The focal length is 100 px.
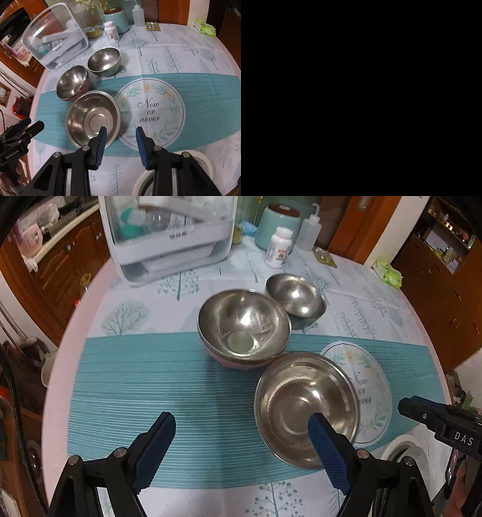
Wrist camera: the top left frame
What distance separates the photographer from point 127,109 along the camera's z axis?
260 millimetres

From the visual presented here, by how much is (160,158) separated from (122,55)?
13.82 inches

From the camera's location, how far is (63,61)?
1.332 feet

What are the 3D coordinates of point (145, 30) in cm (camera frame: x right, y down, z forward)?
(12.1, -33.8, 40.2)

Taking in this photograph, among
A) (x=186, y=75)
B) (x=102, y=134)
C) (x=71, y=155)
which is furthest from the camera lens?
(x=186, y=75)

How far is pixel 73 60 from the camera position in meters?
0.41

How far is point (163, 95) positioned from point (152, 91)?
3.2 centimetres

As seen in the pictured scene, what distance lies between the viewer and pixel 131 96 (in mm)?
274

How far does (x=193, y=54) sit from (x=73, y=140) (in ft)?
1.63

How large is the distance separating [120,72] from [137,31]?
27.0 cm

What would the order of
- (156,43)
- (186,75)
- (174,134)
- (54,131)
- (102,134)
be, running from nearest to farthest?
(102,134)
(174,134)
(186,75)
(54,131)
(156,43)

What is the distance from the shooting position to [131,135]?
0.23 metres

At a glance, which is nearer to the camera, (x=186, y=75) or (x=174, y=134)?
(x=174, y=134)

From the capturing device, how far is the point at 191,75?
0.844 ft

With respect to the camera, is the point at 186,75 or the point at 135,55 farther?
the point at 135,55

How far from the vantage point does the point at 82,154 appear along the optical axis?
0.219 feet

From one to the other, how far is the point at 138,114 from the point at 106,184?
0.690 ft

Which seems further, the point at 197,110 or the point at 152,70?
the point at 152,70

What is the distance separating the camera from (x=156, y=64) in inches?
11.84

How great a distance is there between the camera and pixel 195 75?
254 mm

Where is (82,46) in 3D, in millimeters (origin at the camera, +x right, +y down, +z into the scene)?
(-179, -243, 398)

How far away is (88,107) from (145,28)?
0.47m

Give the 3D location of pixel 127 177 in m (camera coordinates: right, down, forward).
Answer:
(0.017, 0.194, 0.187)
